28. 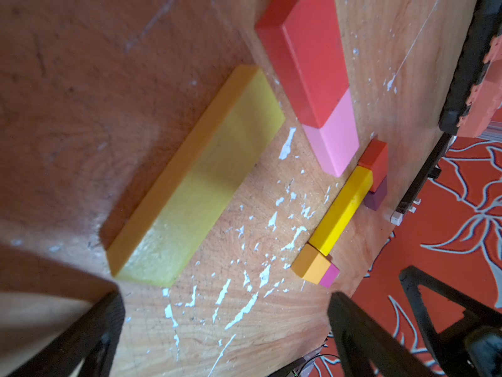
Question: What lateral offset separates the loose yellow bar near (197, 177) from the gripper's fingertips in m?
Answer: left: 0.010

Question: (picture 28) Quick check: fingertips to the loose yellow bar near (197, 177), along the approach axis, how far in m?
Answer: 0.011

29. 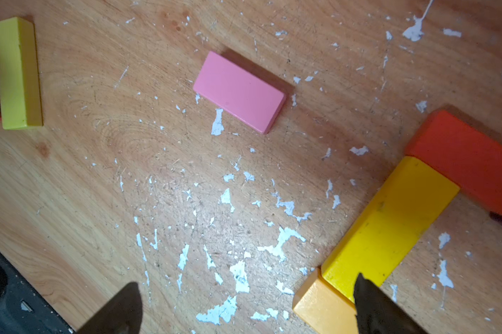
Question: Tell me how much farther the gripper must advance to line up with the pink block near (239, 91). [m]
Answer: 0.101

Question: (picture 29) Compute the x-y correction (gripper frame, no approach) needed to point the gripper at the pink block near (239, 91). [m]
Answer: left: 0.008, up: 0.053

